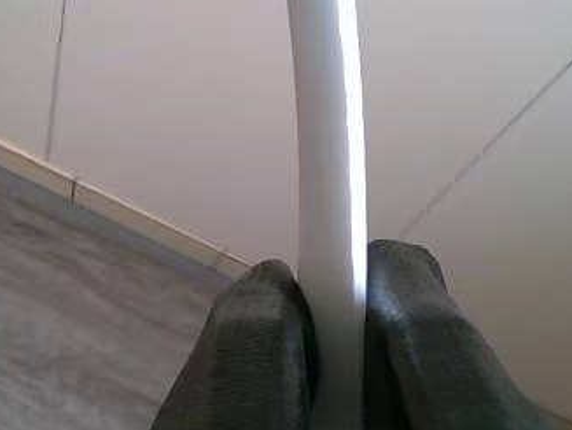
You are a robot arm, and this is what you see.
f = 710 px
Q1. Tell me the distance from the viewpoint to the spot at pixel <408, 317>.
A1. 72 mm

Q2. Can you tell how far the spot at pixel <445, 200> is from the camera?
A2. 690 mm

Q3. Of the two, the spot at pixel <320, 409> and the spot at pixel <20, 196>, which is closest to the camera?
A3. The spot at pixel <320, 409>

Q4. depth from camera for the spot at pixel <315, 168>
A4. 80 mm

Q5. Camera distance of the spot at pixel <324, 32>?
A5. 79 mm

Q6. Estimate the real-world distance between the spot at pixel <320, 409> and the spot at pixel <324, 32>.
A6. 43 mm

